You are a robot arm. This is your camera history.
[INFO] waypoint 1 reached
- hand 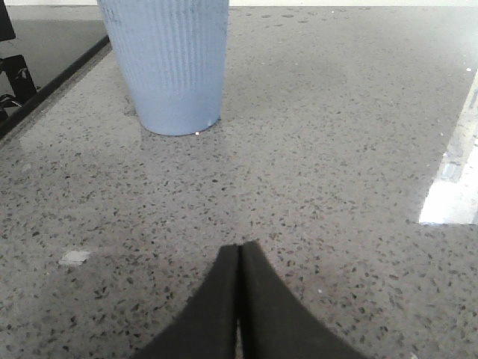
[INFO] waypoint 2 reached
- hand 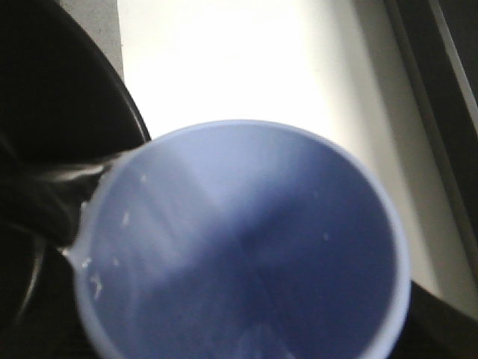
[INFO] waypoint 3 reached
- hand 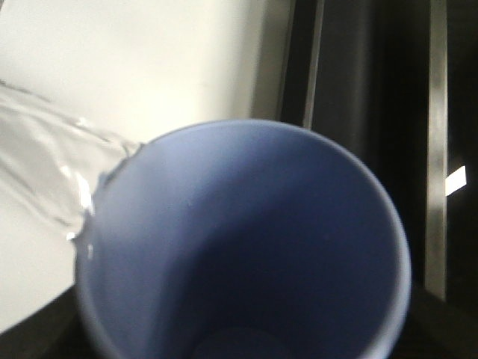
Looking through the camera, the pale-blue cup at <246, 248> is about 13.1 cm away.
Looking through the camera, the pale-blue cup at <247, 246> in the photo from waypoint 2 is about 13.2 cm away.
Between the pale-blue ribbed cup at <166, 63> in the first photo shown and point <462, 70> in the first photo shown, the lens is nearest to the pale-blue ribbed cup at <166, 63> in the first photo shown.
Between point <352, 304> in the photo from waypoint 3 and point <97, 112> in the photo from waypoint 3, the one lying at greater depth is point <97, 112> in the photo from waypoint 3.
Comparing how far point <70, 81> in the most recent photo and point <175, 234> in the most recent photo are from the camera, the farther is point <70, 81> in the most recent photo.
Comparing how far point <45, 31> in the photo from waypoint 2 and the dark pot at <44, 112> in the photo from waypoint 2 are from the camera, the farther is the dark pot at <44, 112> in the photo from waypoint 2.
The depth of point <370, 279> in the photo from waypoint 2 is 8.8 cm.
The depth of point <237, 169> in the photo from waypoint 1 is 21.1 cm.
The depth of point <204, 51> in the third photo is 39.6 cm.
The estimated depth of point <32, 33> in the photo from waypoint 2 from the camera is 14.7 cm.
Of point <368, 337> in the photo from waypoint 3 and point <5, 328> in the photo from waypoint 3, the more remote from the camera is point <5, 328> in the photo from waypoint 3.
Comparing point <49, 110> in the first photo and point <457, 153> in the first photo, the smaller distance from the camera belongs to point <457, 153> in the first photo.
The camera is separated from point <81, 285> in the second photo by 7.4 cm.
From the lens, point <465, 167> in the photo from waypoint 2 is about 25.5 cm away.
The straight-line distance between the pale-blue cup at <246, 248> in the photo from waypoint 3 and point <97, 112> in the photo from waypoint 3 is 29.8 cm.
